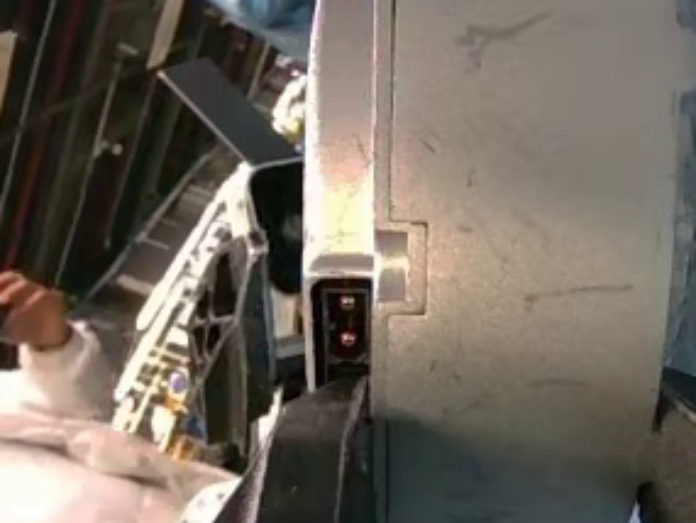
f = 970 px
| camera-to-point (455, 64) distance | 3.6 inches |
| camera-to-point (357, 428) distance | 3.3 inches |
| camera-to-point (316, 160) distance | 3.9 inches |
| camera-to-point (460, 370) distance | 3.4 inches |
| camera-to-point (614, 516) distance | 3.6 inches |
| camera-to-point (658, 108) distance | 3.5 inches |
